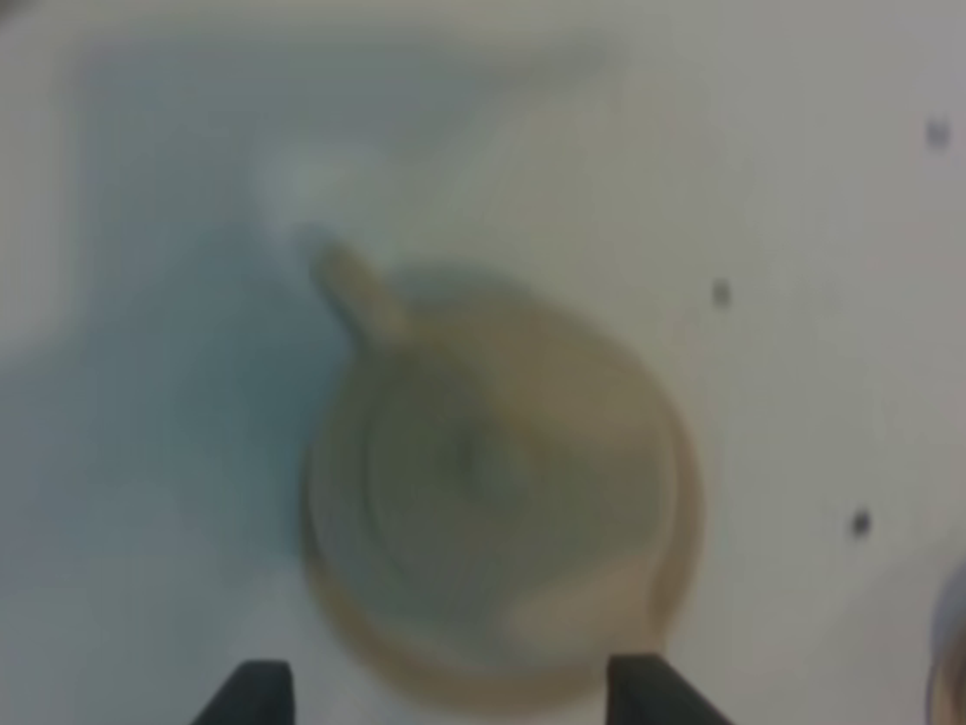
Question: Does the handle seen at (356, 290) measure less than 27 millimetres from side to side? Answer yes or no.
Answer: Yes.

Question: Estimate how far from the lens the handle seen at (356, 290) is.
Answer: 308 millimetres.

